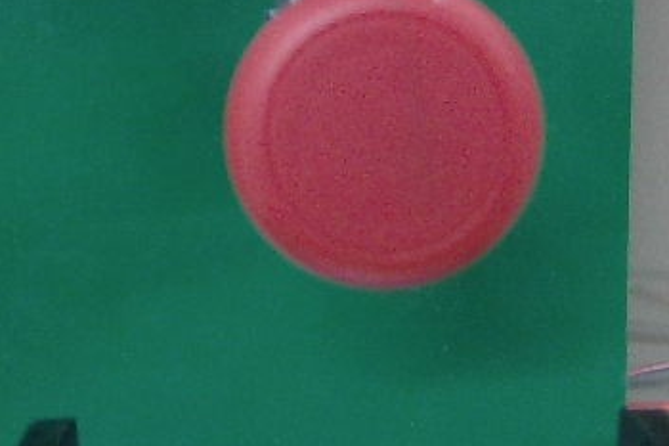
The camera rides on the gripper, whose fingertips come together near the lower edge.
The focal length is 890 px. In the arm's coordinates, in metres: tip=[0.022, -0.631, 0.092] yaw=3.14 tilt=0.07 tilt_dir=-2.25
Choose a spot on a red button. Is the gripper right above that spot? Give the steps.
Red button: at (385, 117)
Going straight down, the gripper lands at: (329, 386)
Error right in the picture ~ 0.008 m
Error up in the picture ~ 0.057 m
Picture right, in the arm's axes = (cos(yaw), sin(yaw)) = (cos(3.14), sin(3.14)) = (-1.000, 0.002)
Picture up, in the arm's axes = (-sin(yaw), cos(yaw)) = (-0.002, -1.000)
Move = error right * picture right + error up * picture up = 0.008 * (-1.000, 0.002) + 0.057 * (-0.002, -1.000) = (-0.008, -0.057) m
New position = tip + move = (0.022, -0.631) + (-0.008, -0.057) = (0.014, -0.688) m
Distance to move = sqrt((-0.008)**2 + (-0.057)**2) = 0.058 m
Lined up (within 0.02 m)? 0.058 >= 0.02, so no
